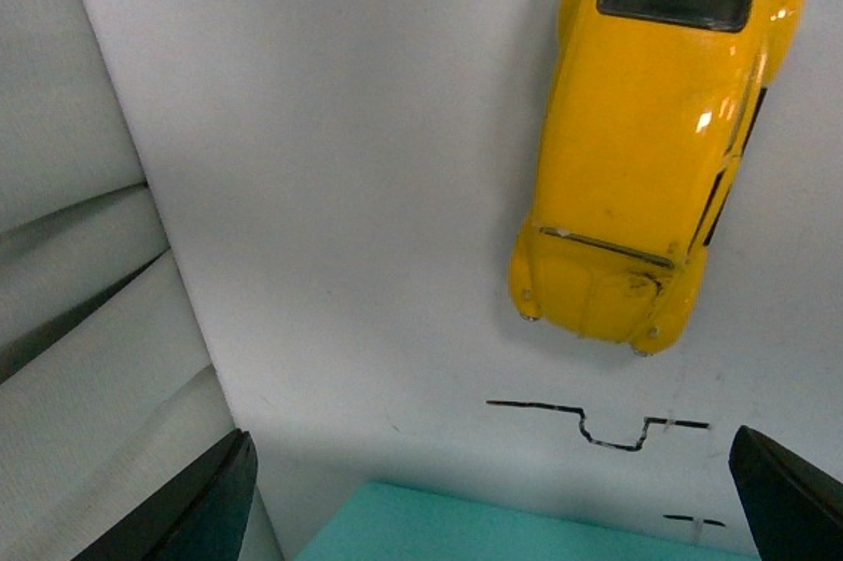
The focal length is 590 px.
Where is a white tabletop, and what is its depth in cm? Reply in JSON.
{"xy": [344, 242], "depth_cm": 19.6}
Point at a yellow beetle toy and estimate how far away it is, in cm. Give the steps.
Position in the image: (653, 140)
Endpoints: (549, 99), (742, 154)
Apparent size = √((742 - 549)² + (154 - 99)²) = 201 px
Real size ≈ 4.0 cm
Depth = focal length · real size / apparent size = 590 · 4.0 / 201 = 11.7 cm
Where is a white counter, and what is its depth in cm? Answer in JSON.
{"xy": [359, 169], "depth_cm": 18.0}
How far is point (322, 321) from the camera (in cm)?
21.7
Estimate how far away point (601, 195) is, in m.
0.117
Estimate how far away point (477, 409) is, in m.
0.208
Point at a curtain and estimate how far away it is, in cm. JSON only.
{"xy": [47, 242], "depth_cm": 18.6}
